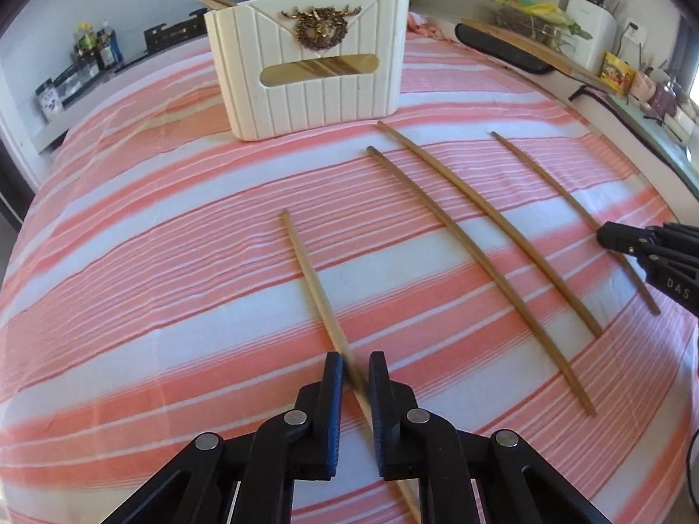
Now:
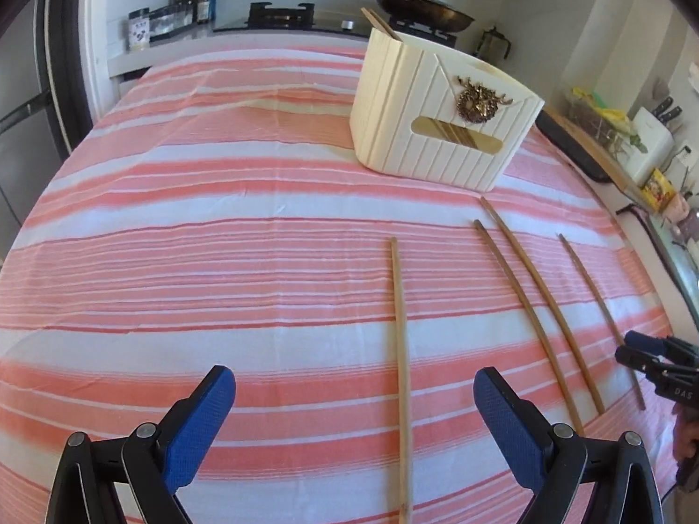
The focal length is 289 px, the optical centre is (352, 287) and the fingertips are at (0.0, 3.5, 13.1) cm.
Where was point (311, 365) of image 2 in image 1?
[183, 358]
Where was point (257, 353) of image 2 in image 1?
[142, 360]
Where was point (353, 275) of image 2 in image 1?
[218, 255]
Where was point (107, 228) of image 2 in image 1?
[43, 291]
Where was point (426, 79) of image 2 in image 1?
[251, 31]
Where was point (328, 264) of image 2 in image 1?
[196, 253]
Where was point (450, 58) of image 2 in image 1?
[271, 1]
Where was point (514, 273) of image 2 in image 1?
[426, 190]
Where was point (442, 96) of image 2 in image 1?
[277, 38]
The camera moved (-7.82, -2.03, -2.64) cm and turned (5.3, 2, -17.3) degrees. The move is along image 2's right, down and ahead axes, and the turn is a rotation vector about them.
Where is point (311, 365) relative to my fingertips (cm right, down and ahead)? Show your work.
Same point in image 1: (183, 358)
Lens distortion: too large to triangulate
Depth by eye ≈ 14.7 cm
Right of the camera = (x − centre x) × depth ÷ focal length = (311 − 352) × 14.7 ÷ 289 = -2.1 cm
Down from the camera = (y − centre y) × depth ÷ focal length = (365 − 287) × 14.7 ÷ 289 = 4.0 cm
Offset = (right, down, depth) − fingertips = (-2.1, 4.0, 14.7) − (0.0, 3.5, 13.1) = (-2.1, 0.5, 1.6) cm
Between the fingers? maybe
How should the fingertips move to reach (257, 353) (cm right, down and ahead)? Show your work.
Same point in image 1: (142, 360)
Lens distortion: too large to triangulate
Depth by eye ≈ 14.4 cm
Right of the camera ≈ -5.0 cm
Down from the camera ≈ 3.5 cm
Offset = (right, down, depth) − fingertips = (-5.0, 3.5, 14.4) − (0.0, 3.5, 13.1) = (-5.0, 0.0, 1.3) cm
Between the fingers? no
